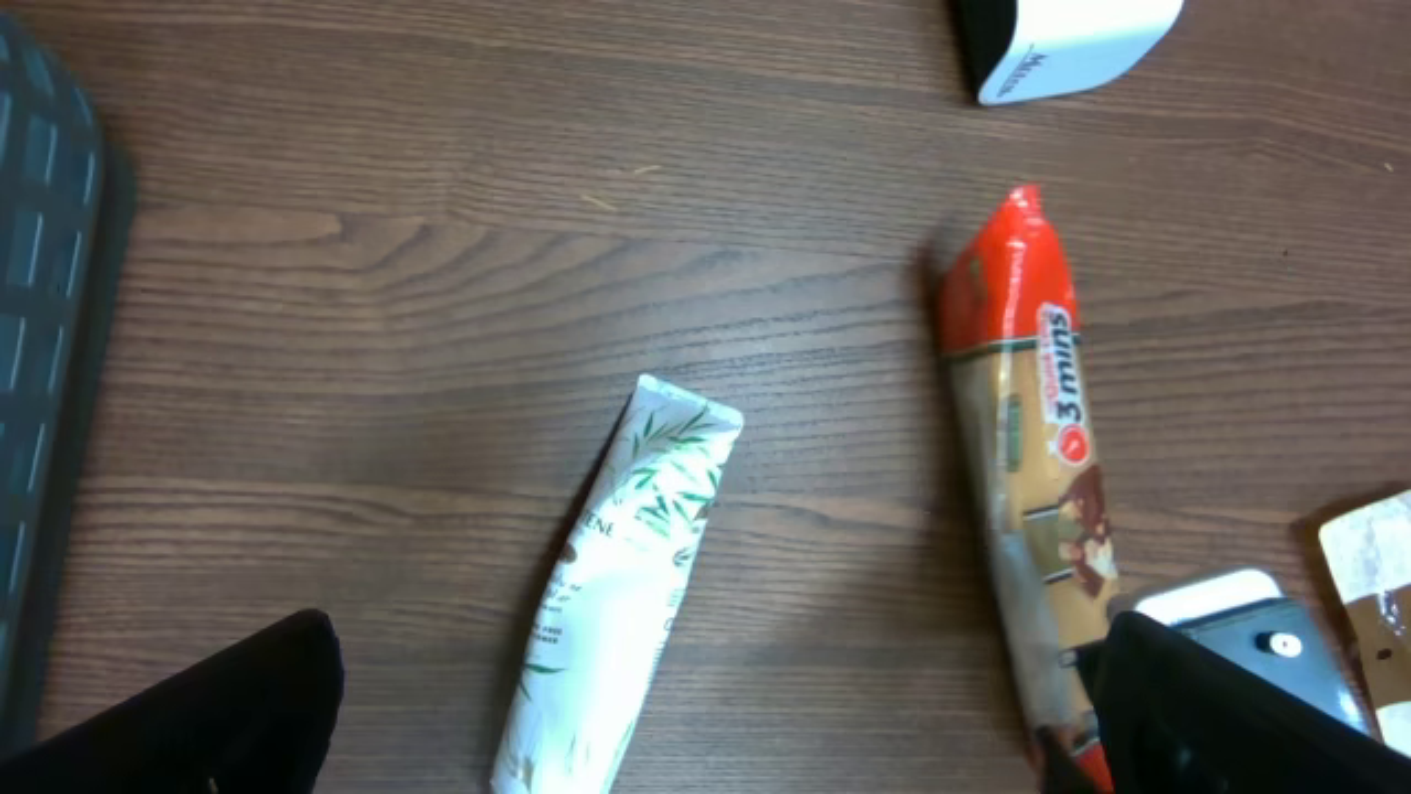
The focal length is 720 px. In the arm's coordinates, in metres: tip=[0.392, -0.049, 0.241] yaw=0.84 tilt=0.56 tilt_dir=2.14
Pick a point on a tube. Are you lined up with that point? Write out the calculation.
Tube: pixel (614, 594)
Going straight down, the gripper lands at: (625, 519)
Error right in the image ~ -0.004 m
Error up in the image ~ -0.030 m
Image right, in the arm's axes = (cos(yaw), sin(yaw)) = (cos(0.84), sin(0.84)) = (0.667, 0.745)
Image up, in the arm's axes = (-sin(yaw), cos(yaw)) = (-0.745, 0.667)
Move = error right * image right + error up * image up = -0.004 * (0.667, 0.745) + (-0.030) * (-0.745, 0.667) = (0.020, -0.023) m
New position = tip + move = (0.392, -0.049) + (0.020, -0.023) = (0.412, -0.072) m
Length of the move = sqrt(0.020**2 + (-0.023)**2) = 0.030 m
Lined up (within 0.02 m)? 0.030 >= 0.02, so no
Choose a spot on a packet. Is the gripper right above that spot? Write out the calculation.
Packet: pixel (1006, 285)
Going straight down, the gripper lands at: (625, 519)
Error right in the image ~ 0.156 m
Error up in the image ~ 0.100 m
Image right, in the arm's axes = (cos(yaw), sin(yaw)) = (cos(0.84), sin(0.84)) = (0.667, 0.745)
Image up, in the arm's axes = (-sin(yaw), cos(yaw)) = (-0.745, 0.667)
Move = error right * image right + error up * image up = 0.156 * (0.667, 0.745) + 0.100 * (-0.745, 0.667) = (0.030, 0.183) m
New position = tip + move = (0.392, -0.049) + (0.030, 0.183) = (0.422, 0.134) m
Length of the move = sqrt(0.030**2 + 0.183**2) = 0.185 m
Lined up (within 0.02 m)? 0.185 >= 0.02, so no
